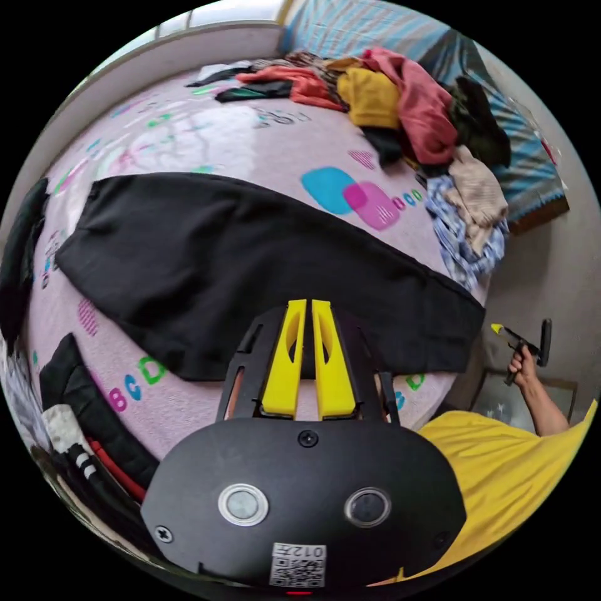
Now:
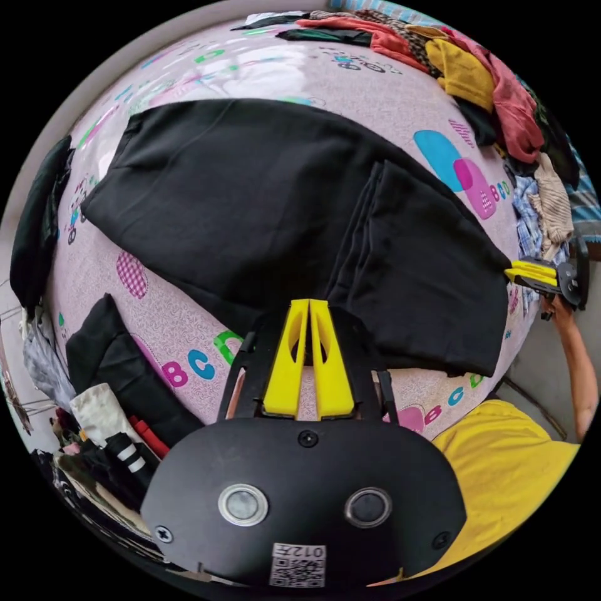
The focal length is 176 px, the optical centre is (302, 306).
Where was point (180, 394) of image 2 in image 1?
[123, 418]
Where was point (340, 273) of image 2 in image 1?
[219, 304]
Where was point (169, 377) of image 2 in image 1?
[114, 403]
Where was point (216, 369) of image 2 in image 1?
[141, 390]
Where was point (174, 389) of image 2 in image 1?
[119, 414]
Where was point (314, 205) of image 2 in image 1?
[199, 255]
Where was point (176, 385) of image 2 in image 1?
[120, 410]
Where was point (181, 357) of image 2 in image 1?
[121, 383]
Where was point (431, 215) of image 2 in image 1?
[305, 241]
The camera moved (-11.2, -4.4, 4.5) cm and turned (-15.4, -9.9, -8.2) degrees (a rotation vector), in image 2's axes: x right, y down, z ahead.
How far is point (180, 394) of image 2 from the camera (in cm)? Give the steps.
Same point in image 1: (123, 418)
Lens distortion: too large to triangulate
Depth ≈ 22.4 cm
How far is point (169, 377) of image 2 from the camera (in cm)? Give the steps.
Same point in image 1: (114, 403)
Lens distortion: too large to triangulate
Depth ≈ 21.8 cm
